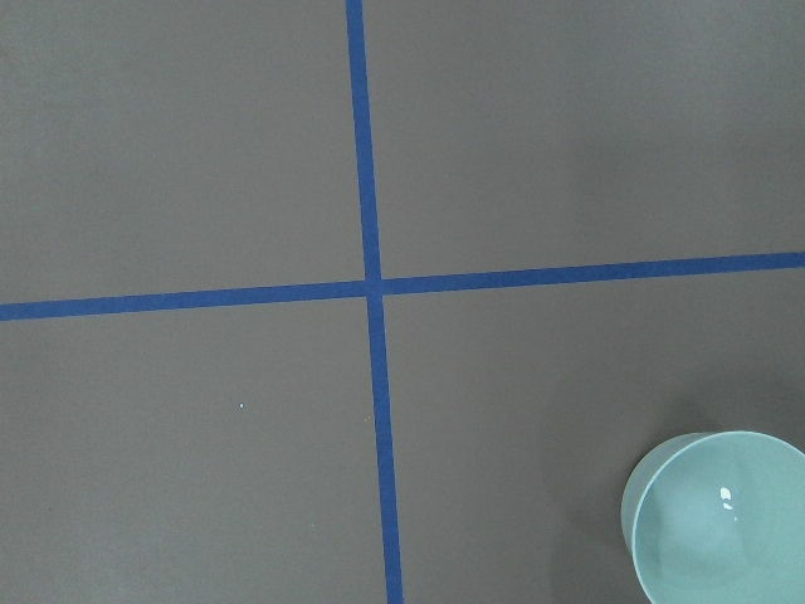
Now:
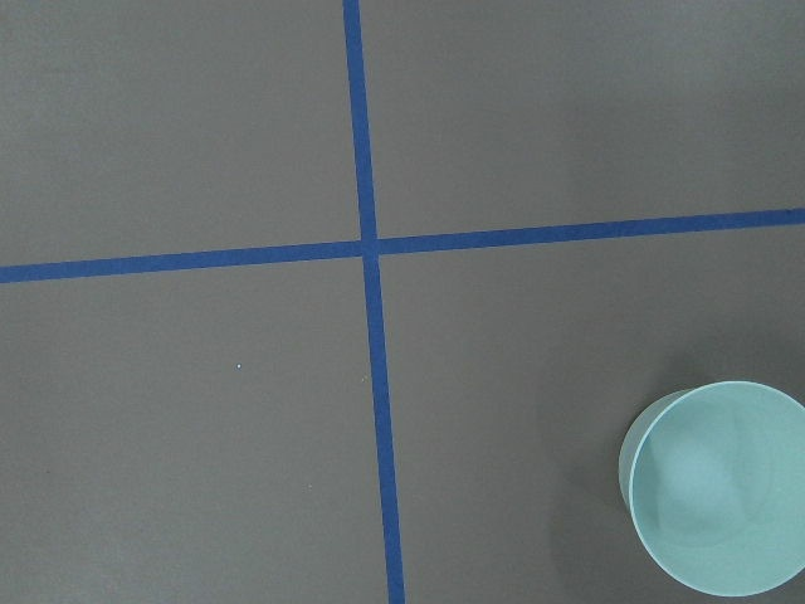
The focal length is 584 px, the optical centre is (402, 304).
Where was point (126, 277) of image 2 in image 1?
[128, 316]
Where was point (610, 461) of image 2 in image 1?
[612, 503]
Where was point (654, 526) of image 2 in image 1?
[655, 569]
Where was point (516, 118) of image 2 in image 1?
[522, 159]
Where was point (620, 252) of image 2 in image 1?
[626, 294]
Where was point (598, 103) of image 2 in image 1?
[605, 144]
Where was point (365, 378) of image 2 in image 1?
[368, 418]
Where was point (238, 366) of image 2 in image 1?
[240, 406]
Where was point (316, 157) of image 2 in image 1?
[320, 197]
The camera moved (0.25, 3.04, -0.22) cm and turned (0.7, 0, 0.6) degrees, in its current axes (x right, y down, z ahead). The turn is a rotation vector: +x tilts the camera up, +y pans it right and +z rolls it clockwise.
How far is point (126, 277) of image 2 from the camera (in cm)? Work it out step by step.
In image 1: (128, 316)
Lens distortion: small
Corrected for the turn = (128, 316) rotated by (-0.7, 0, -0.6) degrees = (128, 326)
Disparity in y = 326 - 277 = 49 px
Pixels from centre = 326 - 304 = 22 px
Depth = (focal length * move down - pixels from centre * move ahead) / disparity = (584 * 3.04 - 22 * (-0.22)) / 49 = (1775.36 - (-4.84)) / 49 = 1780.2 / 49 = 36.3 cm
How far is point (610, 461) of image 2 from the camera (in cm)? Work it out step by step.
In image 1: (612, 503)
Lens distortion: small
Corrected for the turn = (612, 503) rotated by (-0.7, 0, -0.6) degrees = (615, 509)
Disparity in y = 509 - 461 = 48 px
Pixels from centre = 509 - 304 = 205 px
Depth = (focal length * move down - pixels from centre * move ahead) / disparity = (584 * 3.04 - 205 * (-0.22)) / 48 = (1775.36 - (-45.1)) / 48 = 1820.46 / 48 = 37.9 cm
